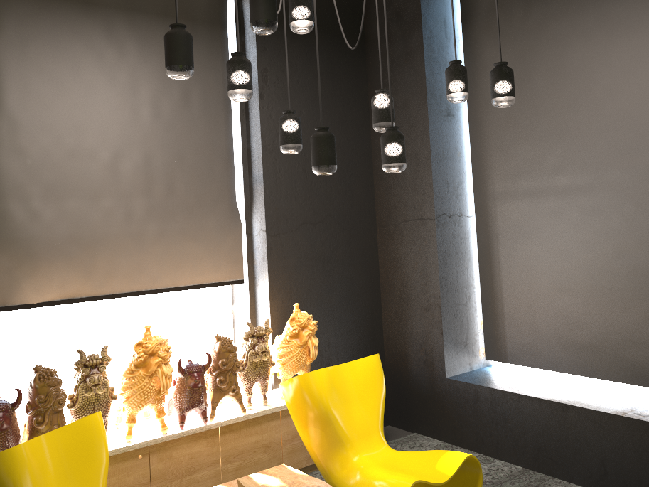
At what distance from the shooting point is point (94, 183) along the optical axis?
4187 mm

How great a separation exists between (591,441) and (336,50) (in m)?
3.42

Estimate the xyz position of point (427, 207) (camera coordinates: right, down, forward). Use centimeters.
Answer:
(80, -28, 490)

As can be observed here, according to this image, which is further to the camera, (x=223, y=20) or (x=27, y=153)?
(x=223, y=20)

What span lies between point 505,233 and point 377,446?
198 centimetres

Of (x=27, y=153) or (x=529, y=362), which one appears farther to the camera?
(x=529, y=362)

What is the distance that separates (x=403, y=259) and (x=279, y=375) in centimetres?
144

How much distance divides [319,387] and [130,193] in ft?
6.17

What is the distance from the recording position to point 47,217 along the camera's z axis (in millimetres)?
3998

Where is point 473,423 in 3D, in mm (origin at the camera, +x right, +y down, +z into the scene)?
(1083, 1298, 4697)

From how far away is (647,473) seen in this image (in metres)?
3.69

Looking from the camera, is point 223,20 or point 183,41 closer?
point 183,41

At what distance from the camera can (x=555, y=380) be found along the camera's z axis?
15.2ft

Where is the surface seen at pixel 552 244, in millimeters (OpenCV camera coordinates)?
(1638, 8, 4533)

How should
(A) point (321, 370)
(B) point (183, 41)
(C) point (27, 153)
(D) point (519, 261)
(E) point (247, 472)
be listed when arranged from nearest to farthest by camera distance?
(B) point (183, 41) < (A) point (321, 370) < (C) point (27, 153) < (E) point (247, 472) < (D) point (519, 261)

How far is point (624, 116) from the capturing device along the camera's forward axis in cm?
403

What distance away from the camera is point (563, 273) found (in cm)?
448

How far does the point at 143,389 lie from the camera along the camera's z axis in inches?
145

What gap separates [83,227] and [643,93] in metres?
3.71

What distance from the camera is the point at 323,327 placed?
5.04 metres

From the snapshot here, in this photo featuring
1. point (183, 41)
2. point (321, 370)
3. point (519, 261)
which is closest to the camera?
point (183, 41)

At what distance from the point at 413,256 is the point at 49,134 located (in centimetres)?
282

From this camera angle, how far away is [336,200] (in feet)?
16.8
